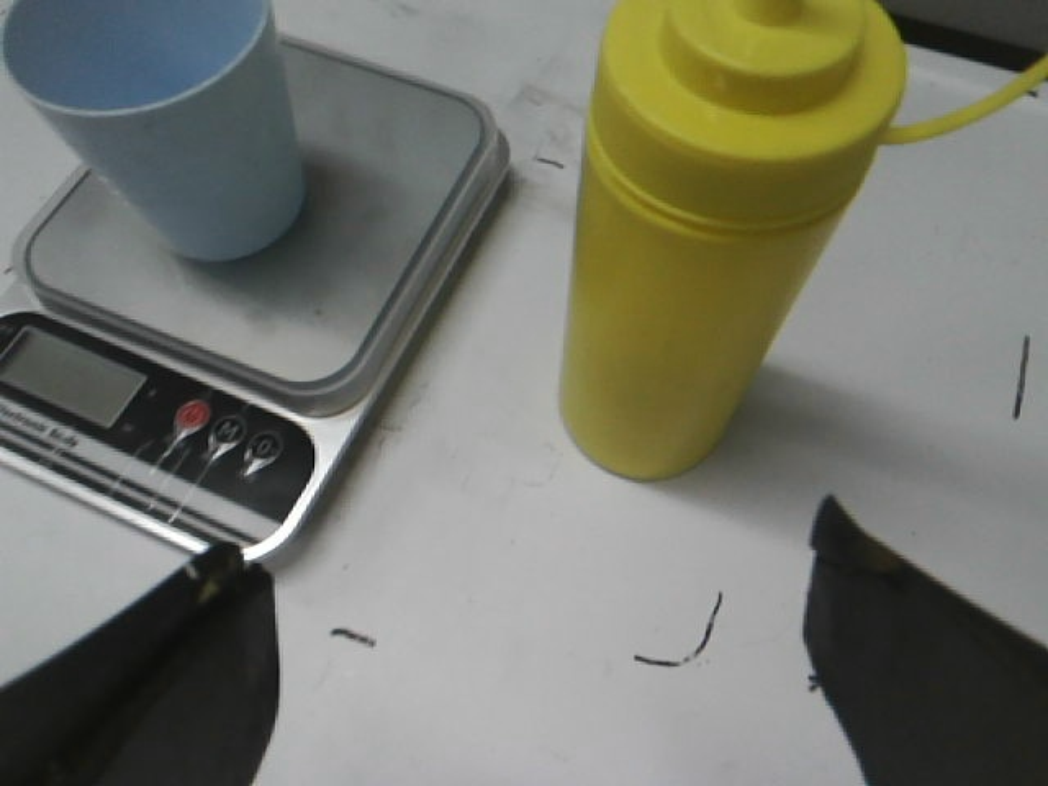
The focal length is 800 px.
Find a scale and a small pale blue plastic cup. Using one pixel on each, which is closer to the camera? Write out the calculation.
Scale: pixel (187, 397), depth ≈ 28.4 cm
Small pale blue plastic cup: pixel (208, 94), depth ≈ 21.9 cm
Comparison: 21.9 < 28.4
Closer: small pale blue plastic cup
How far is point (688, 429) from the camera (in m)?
0.26
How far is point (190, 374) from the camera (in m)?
0.29
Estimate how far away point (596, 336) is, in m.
0.23
